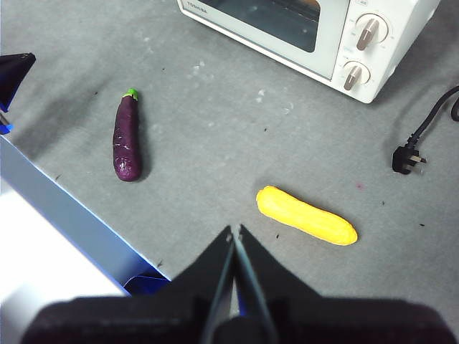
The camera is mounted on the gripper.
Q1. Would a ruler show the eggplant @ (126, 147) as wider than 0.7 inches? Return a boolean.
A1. True

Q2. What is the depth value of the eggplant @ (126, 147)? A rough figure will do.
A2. 47 centimetres

